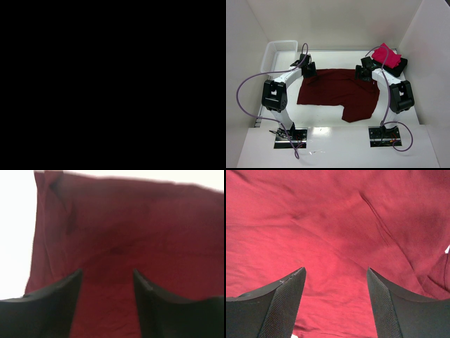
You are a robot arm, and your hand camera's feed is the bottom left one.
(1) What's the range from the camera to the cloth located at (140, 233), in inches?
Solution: 7.9 in
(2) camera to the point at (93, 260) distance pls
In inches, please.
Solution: 7.7 in
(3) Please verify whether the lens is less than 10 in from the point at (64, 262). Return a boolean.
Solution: true
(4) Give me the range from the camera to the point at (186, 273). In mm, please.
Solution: 206 mm
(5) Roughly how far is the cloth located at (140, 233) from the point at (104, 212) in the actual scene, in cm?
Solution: 5.8 cm
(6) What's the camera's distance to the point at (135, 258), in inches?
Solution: 8.0 in
